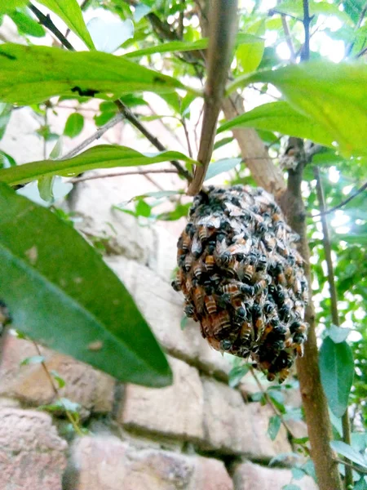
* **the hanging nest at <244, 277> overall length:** 0.10 meters
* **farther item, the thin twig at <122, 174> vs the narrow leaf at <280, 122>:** The thin twig
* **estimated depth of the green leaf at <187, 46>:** 0.28 meters
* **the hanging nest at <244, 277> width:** 0.06 meters
